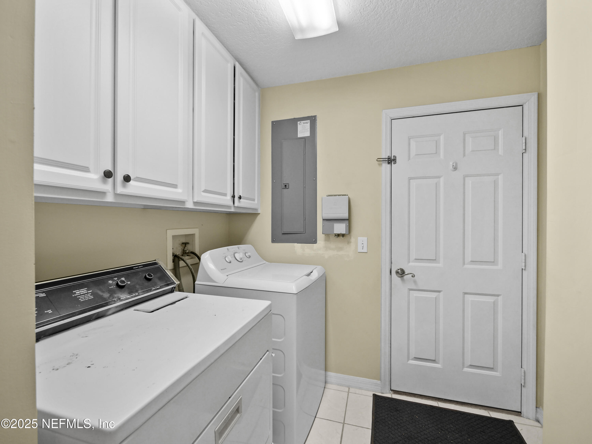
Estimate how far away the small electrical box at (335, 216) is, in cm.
184.3
